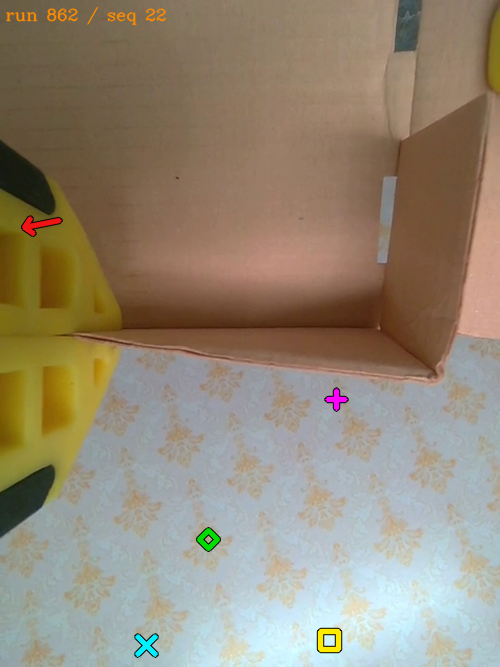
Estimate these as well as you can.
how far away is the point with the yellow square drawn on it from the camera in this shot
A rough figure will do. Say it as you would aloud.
Four hundred fifty-two millimetres.
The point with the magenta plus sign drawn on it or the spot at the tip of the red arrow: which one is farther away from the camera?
The point with the magenta plus sign drawn on it.
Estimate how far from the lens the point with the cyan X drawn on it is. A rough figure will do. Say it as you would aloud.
Four hundred fifty-seven millimetres.
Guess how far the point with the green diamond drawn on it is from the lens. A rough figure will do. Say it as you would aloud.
Four hundred eighty-six millimetres.
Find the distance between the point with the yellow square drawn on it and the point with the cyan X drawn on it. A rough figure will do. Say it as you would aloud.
Two hundred seven millimetres.
